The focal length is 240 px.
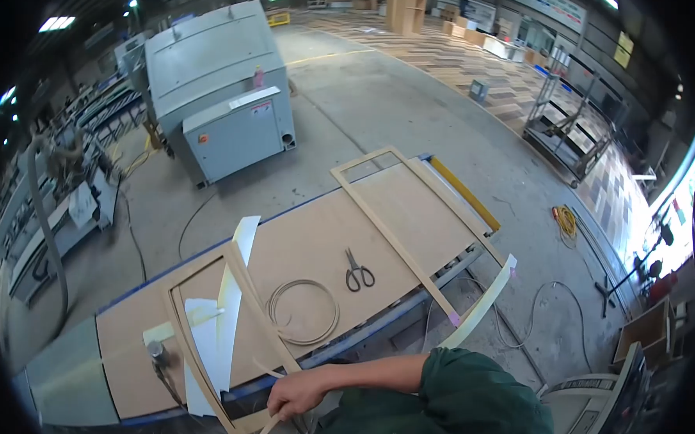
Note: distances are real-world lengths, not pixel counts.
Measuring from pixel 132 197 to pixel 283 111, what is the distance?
1.998 meters

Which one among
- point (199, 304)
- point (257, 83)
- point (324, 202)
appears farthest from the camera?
point (257, 83)

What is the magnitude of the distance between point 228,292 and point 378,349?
92.0 cm

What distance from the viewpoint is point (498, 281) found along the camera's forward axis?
925 millimetres

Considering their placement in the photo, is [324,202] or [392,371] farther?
[324,202]

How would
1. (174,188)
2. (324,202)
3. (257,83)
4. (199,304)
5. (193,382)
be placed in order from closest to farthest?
(193,382), (199,304), (324,202), (257,83), (174,188)

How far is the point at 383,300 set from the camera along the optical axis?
91.0 centimetres

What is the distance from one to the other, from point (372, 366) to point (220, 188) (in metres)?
2.083

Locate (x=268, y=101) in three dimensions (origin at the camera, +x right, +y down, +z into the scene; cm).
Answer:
(-57.6, -85.7, 155.4)

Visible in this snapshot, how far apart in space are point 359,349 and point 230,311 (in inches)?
32.73

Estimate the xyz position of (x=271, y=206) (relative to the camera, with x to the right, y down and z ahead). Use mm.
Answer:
(-610, -83, 1851)

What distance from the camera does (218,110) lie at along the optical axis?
1383mm

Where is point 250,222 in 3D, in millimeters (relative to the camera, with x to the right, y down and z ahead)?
(-461, 23, 1076)

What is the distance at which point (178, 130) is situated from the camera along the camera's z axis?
55.73 inches

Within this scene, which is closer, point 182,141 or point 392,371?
point 392,371

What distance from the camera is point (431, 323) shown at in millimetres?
1381

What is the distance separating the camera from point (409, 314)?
137.6 cm

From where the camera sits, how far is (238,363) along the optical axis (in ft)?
2.350

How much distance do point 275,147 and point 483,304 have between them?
1.847 meters

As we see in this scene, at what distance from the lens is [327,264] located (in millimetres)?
967

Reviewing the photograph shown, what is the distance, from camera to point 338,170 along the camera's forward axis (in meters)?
1.295

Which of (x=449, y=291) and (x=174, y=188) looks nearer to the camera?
(x=449, y=291)

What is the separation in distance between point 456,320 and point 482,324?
2.573ft
